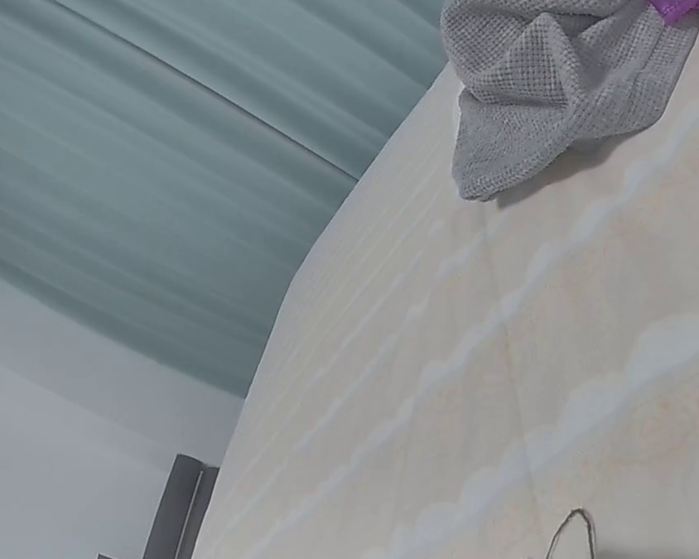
Looking through the camera, point (296, 51) is about 1.40m away.
From the lens, point (140, 306) is about 2.30m away.
The estimated distance from point (390, 5) to point (296, 51) is 0.33m.
The Euclidean distance from point (316, 513) to point (298, 233) measures 1.62m.
